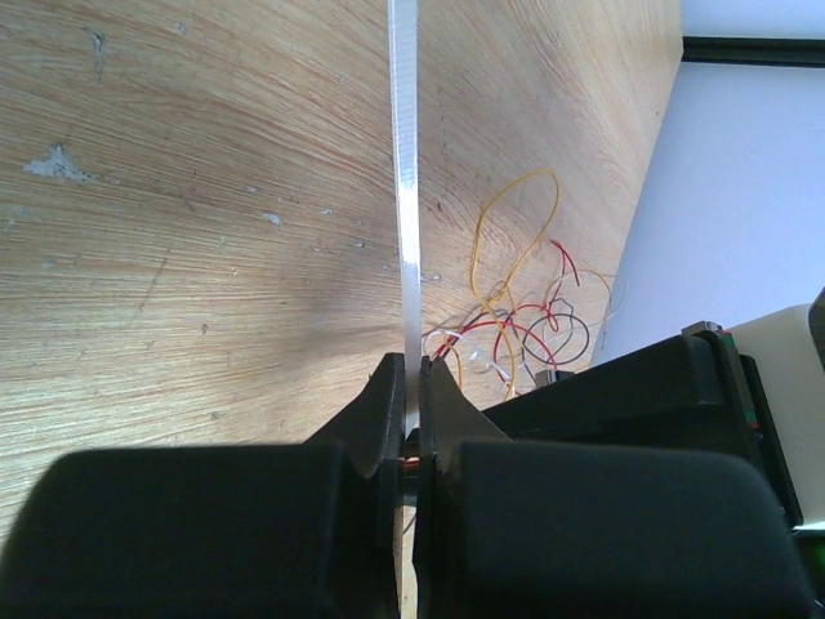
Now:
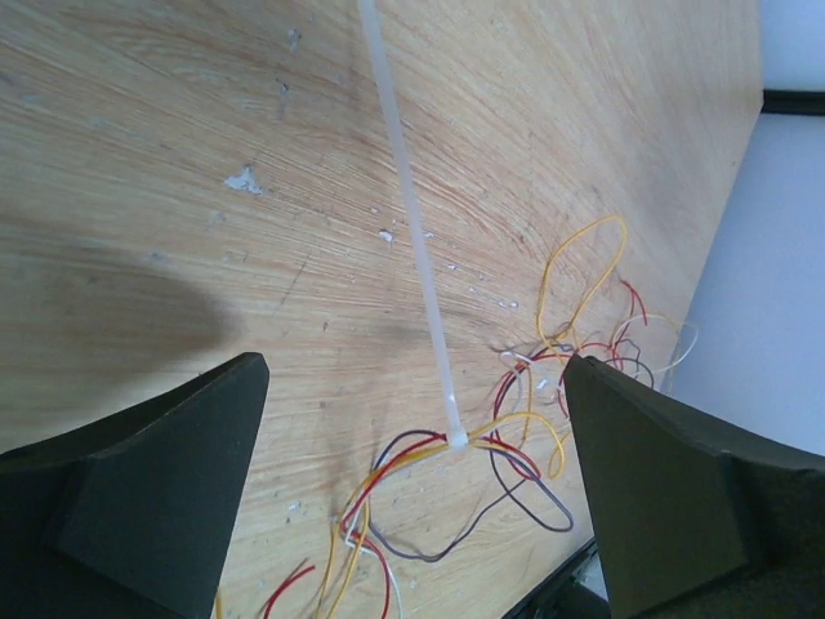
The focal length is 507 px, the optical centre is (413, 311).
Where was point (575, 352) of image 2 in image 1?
[507, 317]
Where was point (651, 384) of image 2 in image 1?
[586, 339]
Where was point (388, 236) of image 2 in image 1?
[275, 217]
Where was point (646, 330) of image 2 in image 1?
[578, 287]
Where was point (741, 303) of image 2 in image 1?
[669, 252]
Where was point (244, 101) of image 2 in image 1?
[35, 58]
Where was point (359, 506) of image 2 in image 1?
hidden
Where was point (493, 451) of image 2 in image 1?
hidden
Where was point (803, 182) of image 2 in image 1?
[722, 130]
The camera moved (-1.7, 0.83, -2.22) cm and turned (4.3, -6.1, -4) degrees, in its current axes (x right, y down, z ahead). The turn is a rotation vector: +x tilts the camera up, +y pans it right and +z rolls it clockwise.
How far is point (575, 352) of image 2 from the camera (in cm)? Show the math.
Match in image 1: (507, 317)
Lens distortion: small
With the camera's turn undone = (507, 317) rotated by (-4.3, 6.1, 4) degrees = (563, 365)
Disparity in y = 365 - 352 = 13 px
Pixels from centre = 365 - 311 = 54 px
Depth = (focal length * move down - pixels from centre * move ahead) / disparity = (507 * 0.83 - 54 * (-2.22)) / 13 = (420.81 - (-119.88)) / 13 = 540.69 / 13 = 41.6 cm
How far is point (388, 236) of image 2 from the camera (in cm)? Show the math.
Match in image 1: (275, 217)
Lens distortion: small
With the camera's turn undone = (275, 217) rotated by (-4.3, 6.1, 4) degrees = (338, 250)
Disparity in x = 338 - 388 = -50 px
Pixels from centre = 338 - 413 = -75 px
Depth = (focal length * move right - pixels from centre * move ahead) / disparity = (507 * (-1.7) - (-75) * (-2.22)) / (-50) = (-861.9 - 166.5) / (-50) = -1028.4 / (-50) = 20.6 cm
